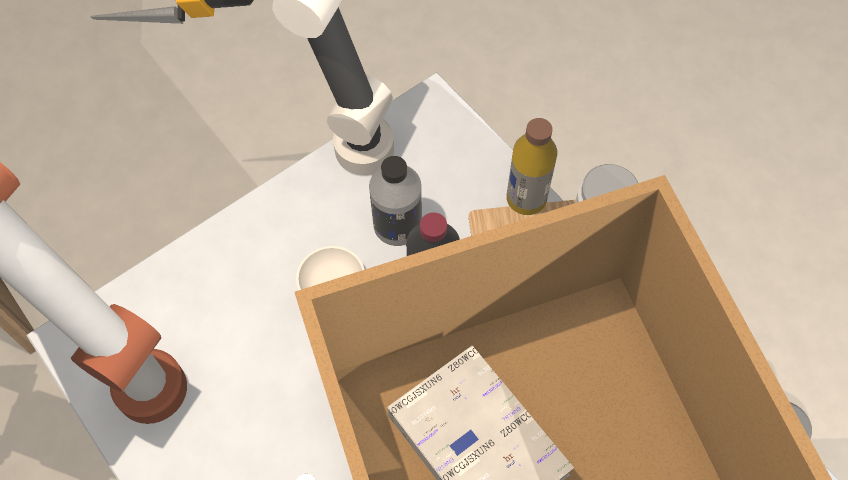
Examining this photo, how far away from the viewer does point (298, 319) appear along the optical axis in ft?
3.722

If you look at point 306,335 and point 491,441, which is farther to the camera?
point 306,335

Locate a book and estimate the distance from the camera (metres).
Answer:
[475, 427], 1.031 metres

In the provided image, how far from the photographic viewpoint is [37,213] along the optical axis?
2195mm

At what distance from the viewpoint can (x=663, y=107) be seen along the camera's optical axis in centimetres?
232.4

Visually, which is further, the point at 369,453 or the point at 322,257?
the point at 322,257

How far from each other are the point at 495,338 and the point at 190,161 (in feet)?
4.435

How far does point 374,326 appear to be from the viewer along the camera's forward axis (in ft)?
3.338

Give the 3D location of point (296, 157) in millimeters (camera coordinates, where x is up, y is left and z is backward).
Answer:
(201, 310, -2262)

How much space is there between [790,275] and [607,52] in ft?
2.398

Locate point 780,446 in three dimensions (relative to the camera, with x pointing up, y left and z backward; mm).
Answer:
(-193, -333, -869)

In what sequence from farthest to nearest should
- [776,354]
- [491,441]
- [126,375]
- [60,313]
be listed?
[776,354]
[491,441]
[126,375]
[60,313]

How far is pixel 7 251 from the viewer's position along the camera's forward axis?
78.0cm

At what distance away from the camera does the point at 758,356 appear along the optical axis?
0.875 metres

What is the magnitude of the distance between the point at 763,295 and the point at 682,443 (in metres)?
1.138

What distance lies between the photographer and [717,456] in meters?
1.024

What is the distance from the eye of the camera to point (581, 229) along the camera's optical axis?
0.981m

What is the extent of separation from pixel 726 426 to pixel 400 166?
0.454 meters
